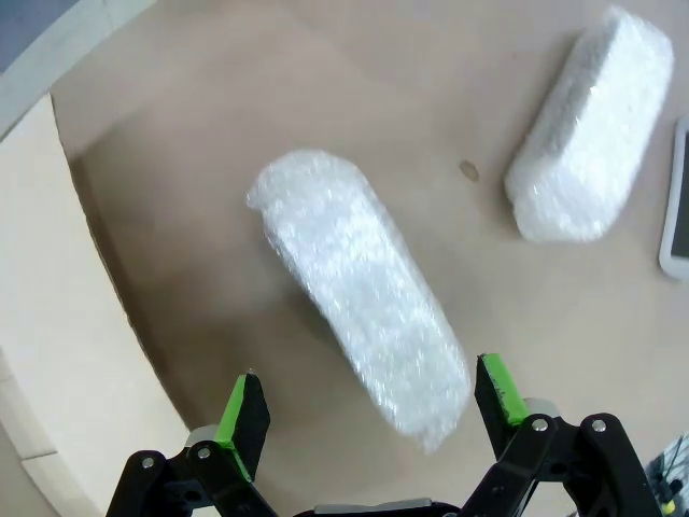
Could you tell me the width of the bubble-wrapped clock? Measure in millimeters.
53
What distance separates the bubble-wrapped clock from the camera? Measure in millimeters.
194
